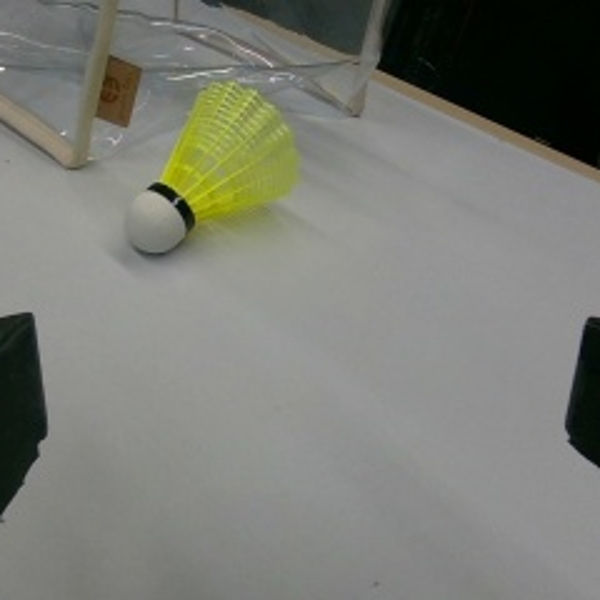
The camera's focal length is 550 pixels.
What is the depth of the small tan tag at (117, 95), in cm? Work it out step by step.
Real size ≈ 3.2 cm
Opposite edges: (110, 124), (126, 61)
Size in pixels = √((126 − 110)² + (124 − 61)²) = 65 px
Depth = focal length × real size / size in pixels = 550 × 3.2 / 65 = 27.1 cm
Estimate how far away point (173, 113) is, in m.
0.35
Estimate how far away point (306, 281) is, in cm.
24.4
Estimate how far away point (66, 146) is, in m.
0.28
